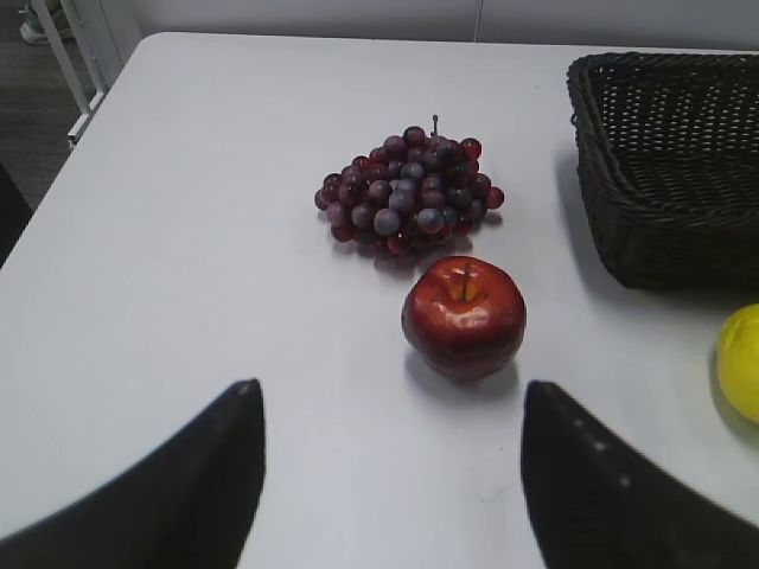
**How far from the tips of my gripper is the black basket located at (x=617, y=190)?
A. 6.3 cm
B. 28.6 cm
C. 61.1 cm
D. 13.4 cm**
B. 28.6 cm

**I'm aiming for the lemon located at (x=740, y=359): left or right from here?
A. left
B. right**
B. right

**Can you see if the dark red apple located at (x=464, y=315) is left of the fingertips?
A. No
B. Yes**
A. No

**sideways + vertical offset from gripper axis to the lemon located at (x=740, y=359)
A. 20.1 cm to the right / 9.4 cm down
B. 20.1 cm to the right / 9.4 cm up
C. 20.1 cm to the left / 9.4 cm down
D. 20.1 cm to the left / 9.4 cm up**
A. 20.1 cm to the right / 9.4 cm down

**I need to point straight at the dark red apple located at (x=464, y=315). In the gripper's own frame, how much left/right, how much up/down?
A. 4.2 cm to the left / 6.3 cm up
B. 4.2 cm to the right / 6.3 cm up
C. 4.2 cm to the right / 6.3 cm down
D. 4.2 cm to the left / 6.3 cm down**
C. 4.2 cm to the right / 6.3 cm down

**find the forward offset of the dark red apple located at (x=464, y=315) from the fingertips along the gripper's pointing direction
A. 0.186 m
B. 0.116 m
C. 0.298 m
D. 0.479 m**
A. 0.186 m

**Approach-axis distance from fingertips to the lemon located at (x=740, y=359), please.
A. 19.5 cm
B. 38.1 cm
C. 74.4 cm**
A. 19.5 cm

